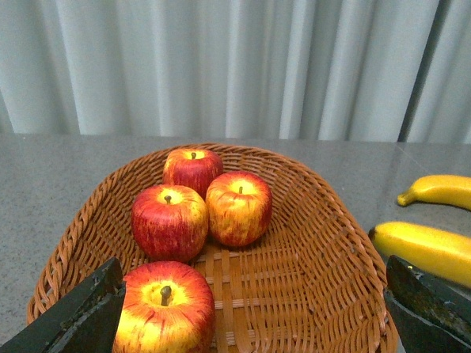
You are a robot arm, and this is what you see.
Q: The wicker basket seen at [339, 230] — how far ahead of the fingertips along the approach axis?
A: About 142 mm.
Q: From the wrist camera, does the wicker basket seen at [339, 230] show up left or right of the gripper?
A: I'd say right.
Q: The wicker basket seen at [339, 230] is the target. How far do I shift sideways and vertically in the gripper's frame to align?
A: You'd move 94 mm right and 93 mm down.
